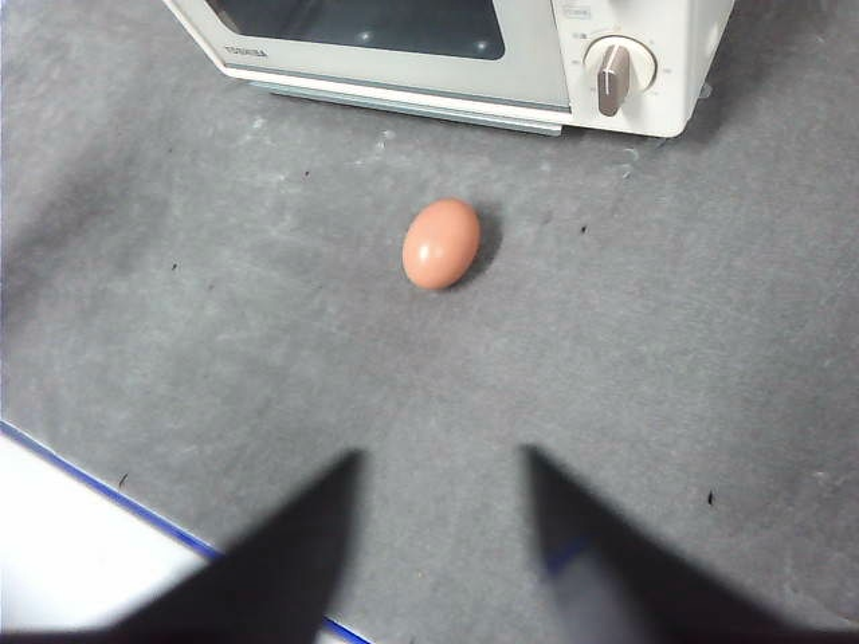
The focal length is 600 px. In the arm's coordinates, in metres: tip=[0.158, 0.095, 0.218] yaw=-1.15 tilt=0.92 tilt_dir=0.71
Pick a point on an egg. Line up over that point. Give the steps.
Egg: pixel (443, 238)
Spot straight below the gripper: (585, 574)
Gap right in the image ≈ -0.056 m
Gap up in the image ≈ 0.176 m
Image right, in the arm's axes = (cos(yaw), sin(yaw)) = (cos(-1.15), sin(-1.15)) = (0.408, -0.913)
Image up, in the arm's axes = (-sin(yaw), cos(yaw)) = (0.913, 0.408)
Move = gap right × image right + gap up × image up = -0.056 × (0.408, -0.913) + 0.176 × (0.913, 0.408) = (0.138, 0.123) m
Goal = tip + move = (0.158, 0.095) + (0.138, 0.123) = (0.296, 0.218) m
Length of the move = √(0.138² + 0.123²) = 0.185 m
Lined up to begin with (within 0.02 m)? 0.185 ≥ 0.02, so no
